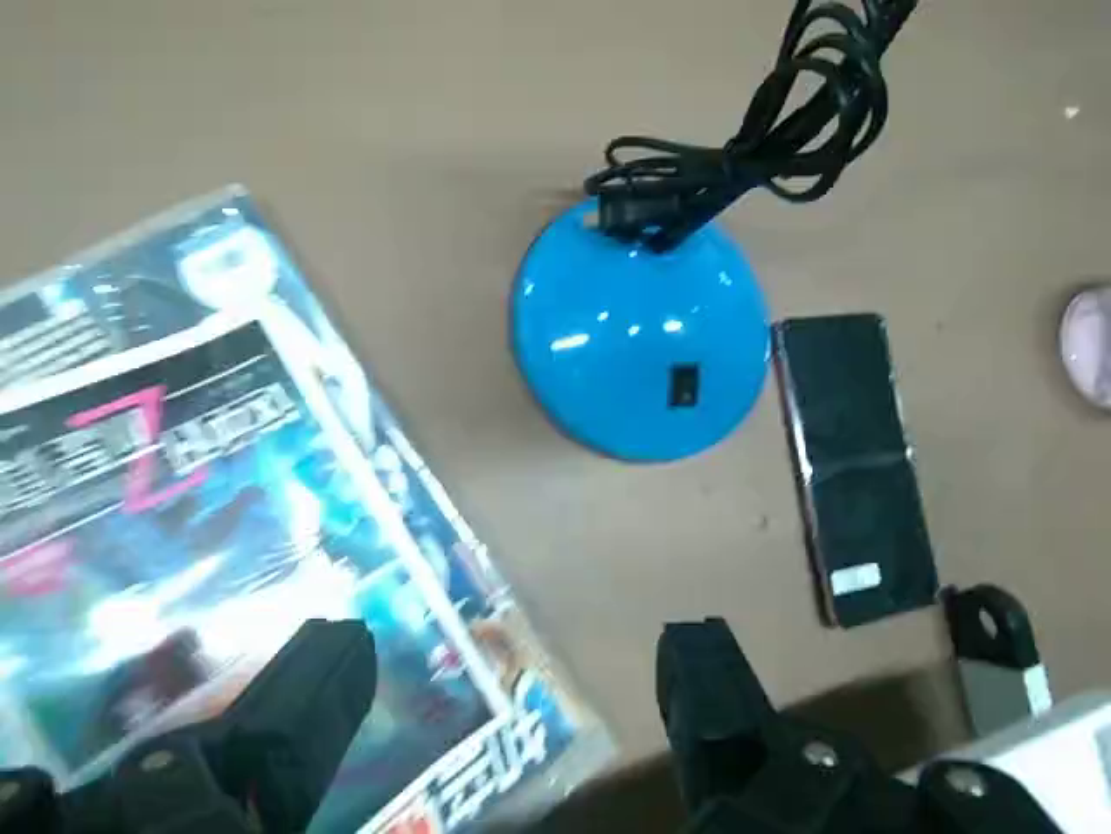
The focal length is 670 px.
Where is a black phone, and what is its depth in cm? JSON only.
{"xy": [851, 447], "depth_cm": 36.9}
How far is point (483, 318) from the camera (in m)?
0.322
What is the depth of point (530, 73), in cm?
34.7
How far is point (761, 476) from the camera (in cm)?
35.8
